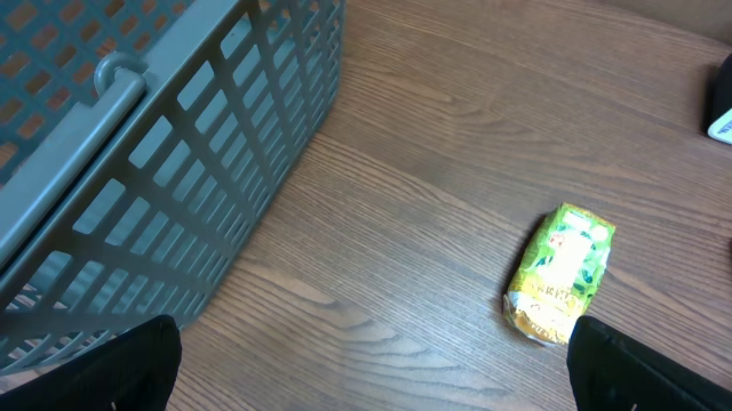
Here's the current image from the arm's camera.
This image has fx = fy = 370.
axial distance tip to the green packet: 20.9 cm
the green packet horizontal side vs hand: right
